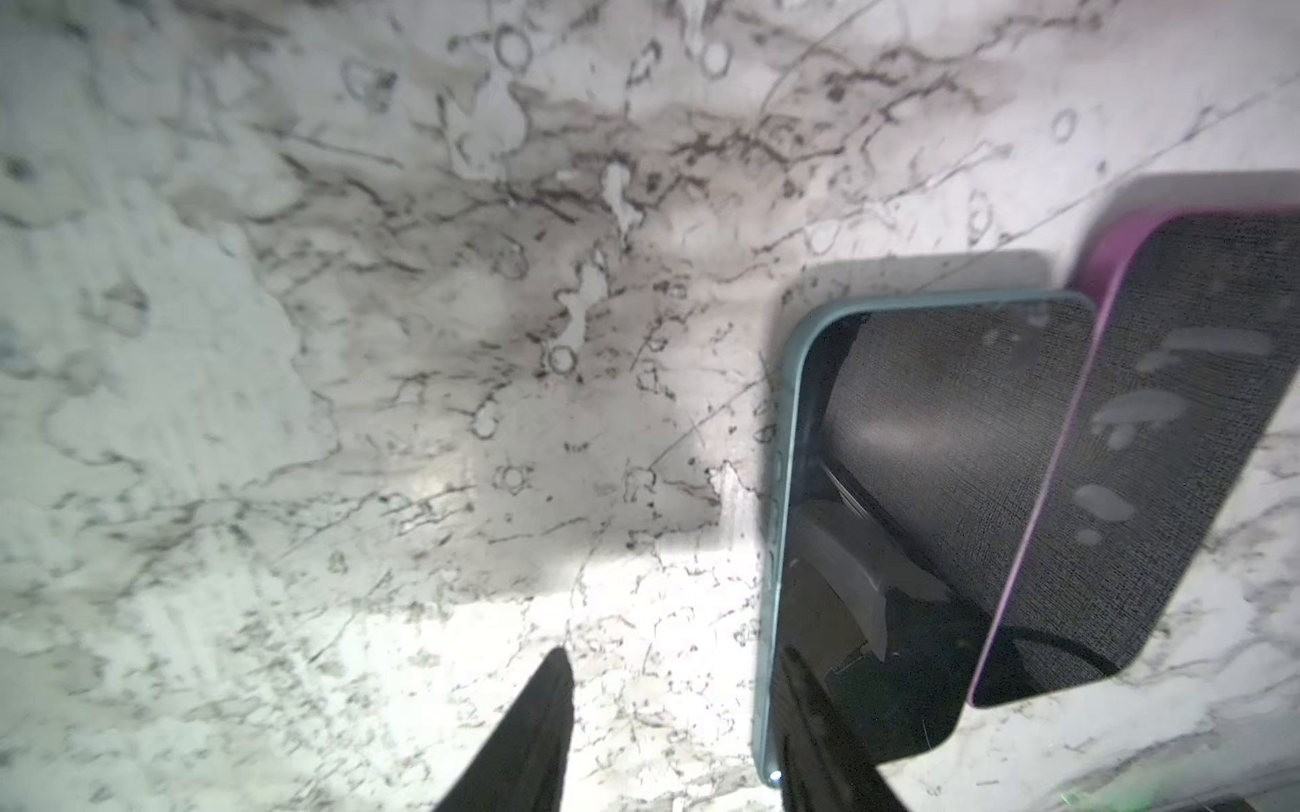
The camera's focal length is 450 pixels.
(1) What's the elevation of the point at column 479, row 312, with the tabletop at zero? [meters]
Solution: 0.000 meters
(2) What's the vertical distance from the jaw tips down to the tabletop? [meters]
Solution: 0.024 meters
